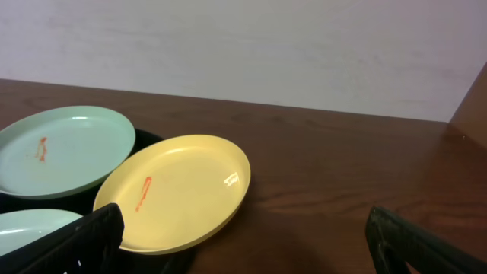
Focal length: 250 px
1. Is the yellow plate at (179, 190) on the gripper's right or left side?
left
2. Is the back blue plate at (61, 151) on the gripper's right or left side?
left
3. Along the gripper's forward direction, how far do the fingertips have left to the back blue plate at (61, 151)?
about 23.8 cm
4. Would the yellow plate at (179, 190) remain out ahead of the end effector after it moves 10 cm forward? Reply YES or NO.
YES
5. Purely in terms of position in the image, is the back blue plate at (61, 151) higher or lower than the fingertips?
higher
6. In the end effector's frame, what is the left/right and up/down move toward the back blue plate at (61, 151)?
26.1 cm to the left / 9.5 cm down
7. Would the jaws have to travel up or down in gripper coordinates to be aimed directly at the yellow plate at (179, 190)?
down
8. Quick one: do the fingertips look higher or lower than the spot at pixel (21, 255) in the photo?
higher
